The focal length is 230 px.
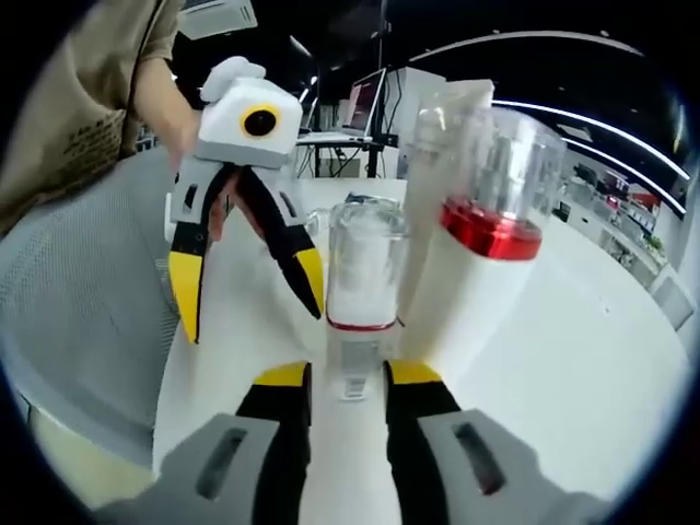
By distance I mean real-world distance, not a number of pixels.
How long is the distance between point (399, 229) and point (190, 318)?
12.2 centimetres

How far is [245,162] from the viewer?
0.508 ft

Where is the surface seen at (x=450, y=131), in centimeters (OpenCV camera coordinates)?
(5.0, -6.4, 9.3)

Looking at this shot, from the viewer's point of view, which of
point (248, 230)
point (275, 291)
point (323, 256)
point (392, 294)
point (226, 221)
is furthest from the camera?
point (226, 221)

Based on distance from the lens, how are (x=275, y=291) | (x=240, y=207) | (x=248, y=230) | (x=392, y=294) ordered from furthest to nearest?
(x=248, y=230), (x=275, y=291), (x=240, y=207), (x=392, y=294)

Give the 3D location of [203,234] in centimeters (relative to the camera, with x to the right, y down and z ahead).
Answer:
(-8.8, -1.6, 11.9)

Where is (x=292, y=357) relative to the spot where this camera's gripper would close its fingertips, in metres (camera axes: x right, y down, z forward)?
(-0.054, 0.018, 0.033)

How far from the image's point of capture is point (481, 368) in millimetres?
153

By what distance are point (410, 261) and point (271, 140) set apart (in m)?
0.130

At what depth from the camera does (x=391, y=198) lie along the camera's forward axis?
1.744 feet

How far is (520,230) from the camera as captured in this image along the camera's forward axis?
0.202ft

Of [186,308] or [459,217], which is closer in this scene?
[459,217]

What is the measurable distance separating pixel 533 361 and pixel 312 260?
22.4 cm

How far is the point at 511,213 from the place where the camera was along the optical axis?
62 mm

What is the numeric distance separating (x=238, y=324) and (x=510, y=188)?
0.210 metres

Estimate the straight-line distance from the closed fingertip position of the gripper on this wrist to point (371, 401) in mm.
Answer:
40

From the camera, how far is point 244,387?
0.434 ft

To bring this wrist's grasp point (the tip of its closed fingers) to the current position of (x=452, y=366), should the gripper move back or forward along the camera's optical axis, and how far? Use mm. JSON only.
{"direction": "back", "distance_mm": 33}

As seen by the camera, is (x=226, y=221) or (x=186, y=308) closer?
(x=186, y=308)

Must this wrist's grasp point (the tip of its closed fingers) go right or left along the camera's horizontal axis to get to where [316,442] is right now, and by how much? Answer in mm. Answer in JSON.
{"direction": "left", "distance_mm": 31}

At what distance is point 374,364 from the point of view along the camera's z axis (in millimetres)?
101

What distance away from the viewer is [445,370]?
0.317 ft

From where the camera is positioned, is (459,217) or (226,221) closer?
(459,217)

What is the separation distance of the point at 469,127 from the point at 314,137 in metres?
0.718

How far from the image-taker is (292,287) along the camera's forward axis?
16.5cm

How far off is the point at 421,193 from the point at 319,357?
135mm

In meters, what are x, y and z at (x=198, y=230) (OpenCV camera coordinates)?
(-0.091, -0.019, 0.118)
